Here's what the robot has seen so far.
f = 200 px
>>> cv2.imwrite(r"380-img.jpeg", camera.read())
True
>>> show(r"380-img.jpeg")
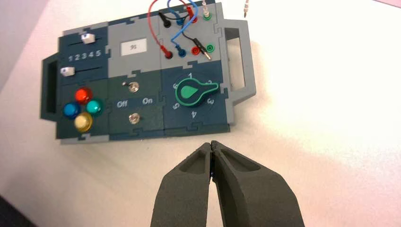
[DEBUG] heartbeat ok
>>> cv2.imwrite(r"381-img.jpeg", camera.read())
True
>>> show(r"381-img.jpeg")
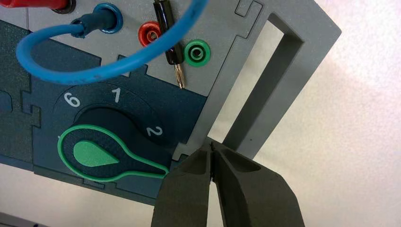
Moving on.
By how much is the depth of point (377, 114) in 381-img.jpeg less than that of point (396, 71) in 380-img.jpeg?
117 mm
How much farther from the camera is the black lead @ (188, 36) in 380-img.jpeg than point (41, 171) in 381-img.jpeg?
177 mm
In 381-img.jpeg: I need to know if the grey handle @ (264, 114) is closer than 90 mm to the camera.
No
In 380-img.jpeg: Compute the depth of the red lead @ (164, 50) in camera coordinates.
Approx. 315 mm
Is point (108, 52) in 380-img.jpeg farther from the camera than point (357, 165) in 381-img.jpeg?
Yes
